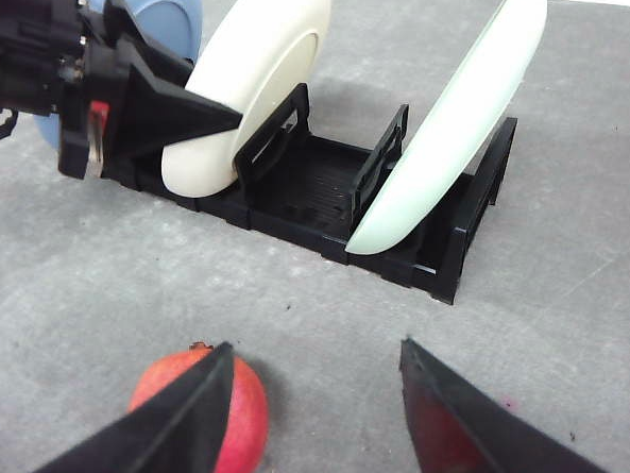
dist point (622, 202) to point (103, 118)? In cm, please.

38

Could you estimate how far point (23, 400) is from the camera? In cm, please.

33

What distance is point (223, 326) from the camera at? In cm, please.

35

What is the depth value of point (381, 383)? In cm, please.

31

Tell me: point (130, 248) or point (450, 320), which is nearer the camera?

point (450, 320)

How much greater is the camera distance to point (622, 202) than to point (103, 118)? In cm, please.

11

